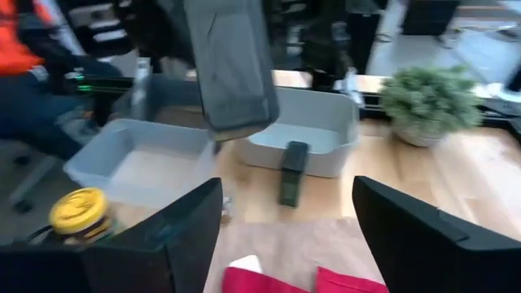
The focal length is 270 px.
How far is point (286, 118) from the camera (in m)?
0.546
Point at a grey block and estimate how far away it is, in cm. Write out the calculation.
Pixel: (232, 69)
Edge pixels: (196, 72), (271, 59)
Apparent size = √((271 − 196)² + (72 − 59)²) = 76 px
Actual size ≈ 3.0 cm
Depth = focal length × actual size / apparent size = 270 × 3.0 / 76 = 10.7 cm
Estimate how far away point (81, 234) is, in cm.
26.9
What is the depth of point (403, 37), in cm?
334.1
